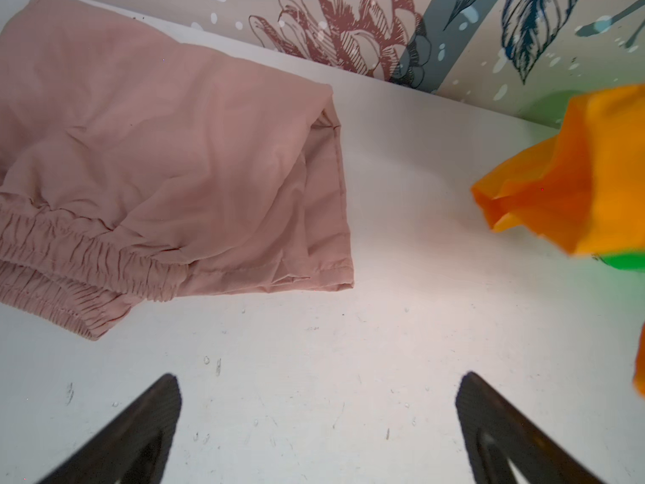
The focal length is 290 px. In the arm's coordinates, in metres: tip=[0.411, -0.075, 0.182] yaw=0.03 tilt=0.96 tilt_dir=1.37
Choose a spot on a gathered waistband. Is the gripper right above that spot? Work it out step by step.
Gathered waistband: pixel (44, 247)
Where the gripper would land: (252, 381)
Error right in the picture ≈ -0.150 m
Error up in the picture ≈ 0.078 m
Picture right, in the arm's axes = (cos(yaw), sin(yaw)) = (cos(0.03), sin(0.03)) = (1.000, 0.030)
Picture up, in the arm's axes = (-sin(yaw), cos(yaw)) = (-0.030, 1.000)
Move = error right * picture right + error up * picture up = -0.150 * (1.000, 0.030) + 0.078 * (-0.030, 1.000) = (-0.152, 0.073) m
New position = tip + move = (0.411, -0.075) + (-0.152, 0.073) = (0.259, -0.002) m
Length of the move = sqrt((-0.152)^2 + 0.073^2) = 0.169 m
Lined up (within 0.02 m)? 0.169 >= 0.02, so no
